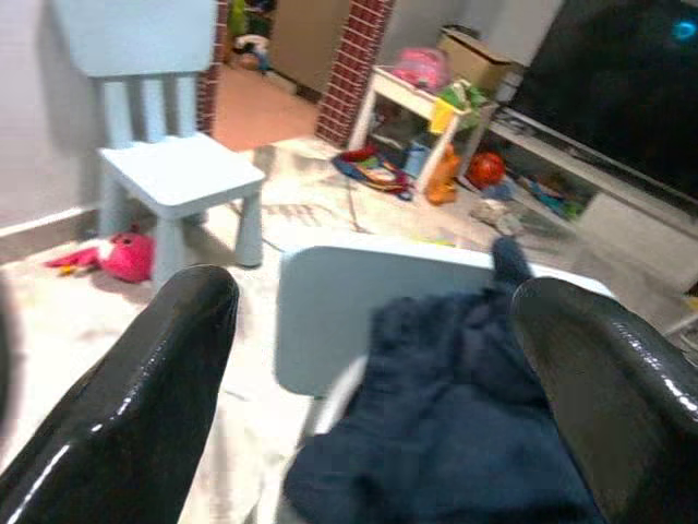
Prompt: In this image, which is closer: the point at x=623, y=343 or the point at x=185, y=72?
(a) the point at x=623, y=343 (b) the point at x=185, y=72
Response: a

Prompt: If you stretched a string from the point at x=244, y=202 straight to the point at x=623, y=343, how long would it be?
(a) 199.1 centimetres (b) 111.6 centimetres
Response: b

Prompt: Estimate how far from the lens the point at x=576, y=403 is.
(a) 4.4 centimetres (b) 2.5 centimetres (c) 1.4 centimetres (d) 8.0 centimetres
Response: d

